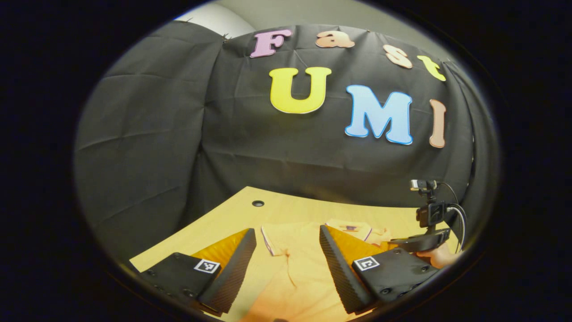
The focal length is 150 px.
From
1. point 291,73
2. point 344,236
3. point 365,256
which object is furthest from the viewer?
point 291,73

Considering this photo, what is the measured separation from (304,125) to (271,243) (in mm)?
634

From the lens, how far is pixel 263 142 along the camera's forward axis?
0.80m

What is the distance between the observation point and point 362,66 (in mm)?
568

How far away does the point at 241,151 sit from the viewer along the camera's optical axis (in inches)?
32.92

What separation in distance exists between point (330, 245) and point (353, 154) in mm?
658

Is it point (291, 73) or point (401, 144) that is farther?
point (291, 73)

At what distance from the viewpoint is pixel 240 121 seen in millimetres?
825

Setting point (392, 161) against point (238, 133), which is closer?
point (392, 161)

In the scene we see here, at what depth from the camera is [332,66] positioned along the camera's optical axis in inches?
25.19

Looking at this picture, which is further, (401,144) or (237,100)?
(237,100)

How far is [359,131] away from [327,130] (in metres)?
0.17

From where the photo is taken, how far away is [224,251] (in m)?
0.09

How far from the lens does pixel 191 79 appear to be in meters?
0.70

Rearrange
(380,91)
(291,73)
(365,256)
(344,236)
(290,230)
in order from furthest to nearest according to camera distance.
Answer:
(291,73) > (380,91) > (290,230) > (344,236) > (365,256)

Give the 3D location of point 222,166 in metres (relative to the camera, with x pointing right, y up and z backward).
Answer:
(-0.419, -0.010, -0.878)

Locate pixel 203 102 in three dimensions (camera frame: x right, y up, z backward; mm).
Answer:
(-643, 555, -883)

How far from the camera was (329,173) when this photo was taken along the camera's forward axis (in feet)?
2.33

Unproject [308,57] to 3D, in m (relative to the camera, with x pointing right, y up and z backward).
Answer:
(0.146, 0.800, -0.678)

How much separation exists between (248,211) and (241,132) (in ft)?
1.77

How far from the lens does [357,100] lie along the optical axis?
62.2 centimetres

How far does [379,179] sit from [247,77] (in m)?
1.09

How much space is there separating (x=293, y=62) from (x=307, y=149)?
673mm
